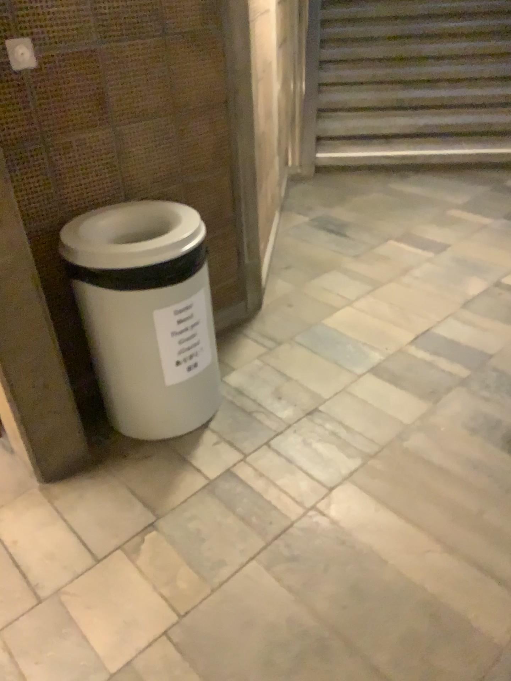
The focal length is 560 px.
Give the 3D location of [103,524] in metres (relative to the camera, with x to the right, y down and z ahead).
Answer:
(-0.46, 0.58, 1.69)

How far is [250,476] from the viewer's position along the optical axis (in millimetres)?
1826

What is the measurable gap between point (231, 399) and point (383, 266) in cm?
136

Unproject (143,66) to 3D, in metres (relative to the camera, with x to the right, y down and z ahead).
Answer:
(-0.38, -0.91, 1.89)

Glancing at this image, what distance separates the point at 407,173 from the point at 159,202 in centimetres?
296

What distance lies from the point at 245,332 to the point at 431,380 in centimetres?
85

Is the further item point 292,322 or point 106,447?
point 292,322

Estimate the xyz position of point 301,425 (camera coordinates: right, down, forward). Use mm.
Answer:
(168, 336, 2021)

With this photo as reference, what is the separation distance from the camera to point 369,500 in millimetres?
1713

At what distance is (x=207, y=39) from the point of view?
80.3 inches

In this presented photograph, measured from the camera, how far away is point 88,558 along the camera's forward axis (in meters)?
1.59

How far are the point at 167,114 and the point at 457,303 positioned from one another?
160cm

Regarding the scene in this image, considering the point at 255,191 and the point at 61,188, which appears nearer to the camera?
the point at 61,188

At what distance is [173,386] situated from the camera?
73.7 inches

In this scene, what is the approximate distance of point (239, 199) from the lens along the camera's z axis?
2404 mm

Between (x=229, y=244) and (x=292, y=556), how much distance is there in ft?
4.56

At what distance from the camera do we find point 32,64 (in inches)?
64.1

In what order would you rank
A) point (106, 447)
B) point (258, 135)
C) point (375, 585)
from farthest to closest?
point (258, 135) → point (106, 447) → point (375, 585)

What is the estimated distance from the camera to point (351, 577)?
58.8 inches

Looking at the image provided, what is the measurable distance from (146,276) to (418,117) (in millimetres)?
3770

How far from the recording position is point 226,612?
1428 millimetres

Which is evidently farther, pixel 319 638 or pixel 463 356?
pixel 463 356

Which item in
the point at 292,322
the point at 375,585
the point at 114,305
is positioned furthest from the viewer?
the point at 292,322
